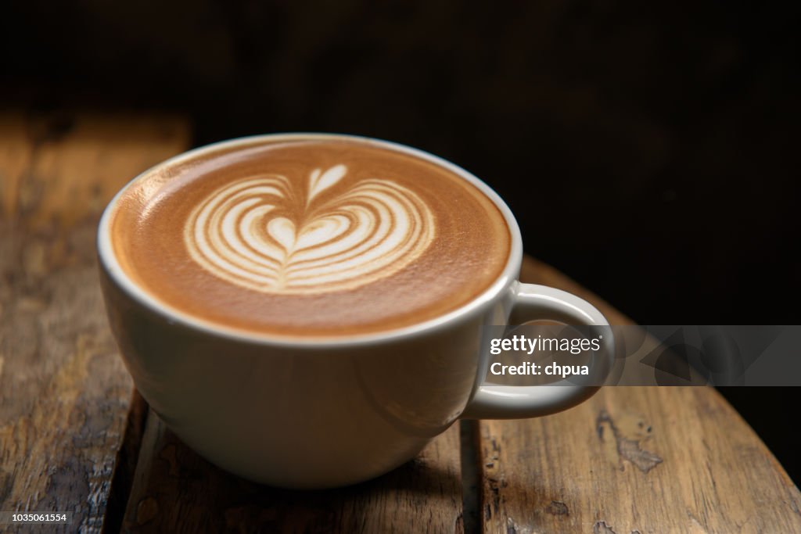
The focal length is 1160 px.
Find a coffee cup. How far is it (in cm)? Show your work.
Pixel: (322, 302)
Edge pixels: (102, 274), (610, 342)
Size in pixels = √((610 − 102)² + (342 − 274)²) = 513 px
Actual size ≈ 12.4 cm
Distance from the camera = focal length × actual size ÷ size in pixels = 1160 × 12.4 ÷ 513 = 28.0 cm
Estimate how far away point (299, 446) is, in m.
0.27
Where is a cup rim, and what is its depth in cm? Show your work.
Pixel: (311, 340)
Edge pixels: (100, 254), (520, 257)
Size in pixels = √((520 − 100)² + (257 − 254)²) = 420 px
Actual size ≈ 9.7 cm
Distance from the camera = focal length × actual size ÷ size in pixels = 1160 × 9.7 ÷ 420 = 26.8 cm
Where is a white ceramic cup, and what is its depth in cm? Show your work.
Pixel: (334, 378)
Edge pixels: (130, 370), (610, 366)
Size in pixels = √((610 − 130)² + (370 − 366)²) = 480 px
Actual size ≈ 11.2 cm
Distance from the camera = focal length × actual size ÷ size in pixels = 1160 × 11.2 ÷ 480 = 27.1 cm
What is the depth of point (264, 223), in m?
0.31
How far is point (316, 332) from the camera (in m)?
0.26
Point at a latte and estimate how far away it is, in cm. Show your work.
Pixel: (308, 238)
Edge pixels: (113, 232), (507, 241)
Size in pixels = √((507 − 113)² + (241 − 232)²) = 394 px
Actual size ≈ 10.1 cm
Distance from the camera = focal length × actual size ÷ size in pixels = 1160 × 10.1 ÷ 394 = 29.7 cm
